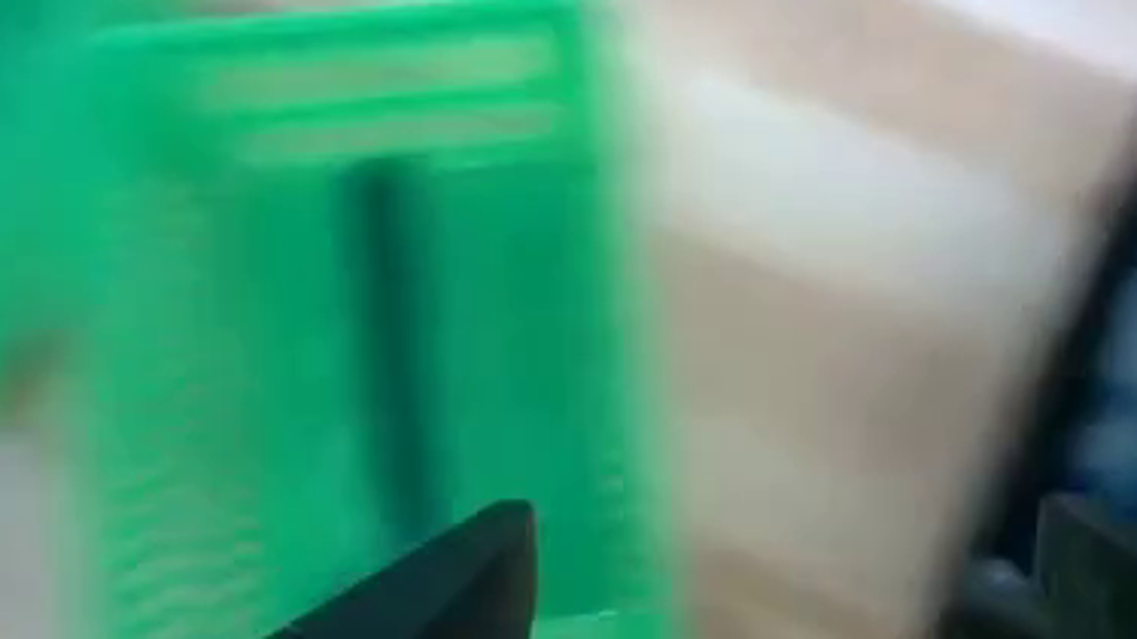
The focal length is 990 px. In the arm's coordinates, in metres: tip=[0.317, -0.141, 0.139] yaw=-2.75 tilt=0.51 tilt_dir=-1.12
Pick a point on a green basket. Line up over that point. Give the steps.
Green basket: at (366, 363)
Going straight down, the gripper lands at: (775, 541)
Error right in the picture ≈ -0.104 m
Error up in the picture ≈ 0.044 m
Picture right, in the arm's axes = (cos(yaw), sin(yaw)) = (cos(-2.75), sin(-2.75)) = (-0.924, -0.382)
Picture up, in the arm's axes = (-sin(yaw), cos(yaw)) = (0.382, -0.924)
Move = error right * picture right + error up * picture up = -0.104 * (-0.924, -0.382) + 0.044 * (0.382, -0.924) = (0.113, -0.001) m
New position = tip + move = (0.317, -0.141) + (0.113, -0.001) = (0.430, -0.142) m
Length of the move = sqrt(0.113^2 + (-0.001)^2) = 0.113 m
Lined up before moving (within 0.02 m)? 0.113 >= 0.02, so no
